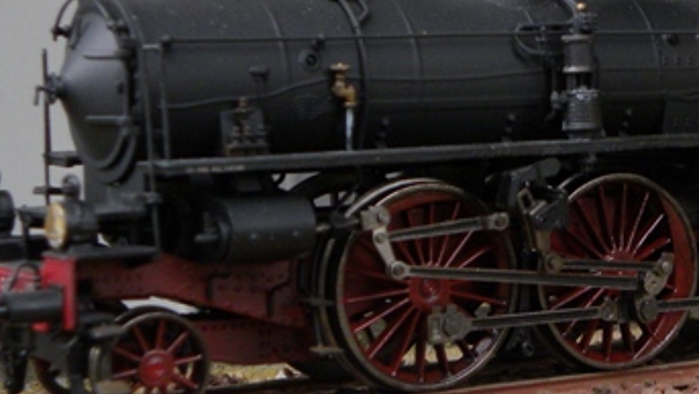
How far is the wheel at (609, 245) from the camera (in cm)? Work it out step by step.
Opposite edges: (617, 174), (617, 369)
Real size ≈ 2.1 cm
Size in pixels = 369 - 174 = 195 px
Focal length ≈ 2330 px
Depth = focal length × real size / size in pixels = 2330 × 2.1 / 195 = 25.1 cm
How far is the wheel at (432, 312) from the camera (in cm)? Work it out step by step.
Opposite edges: (419, 179), (419, 391)
Real size ≈ 2.2 cm
Size in pixels = 391 - 179 = 212 px
Depth = focal length × real size / size in pixels = 2330 × 2.2 / 212 = 24.2 cm
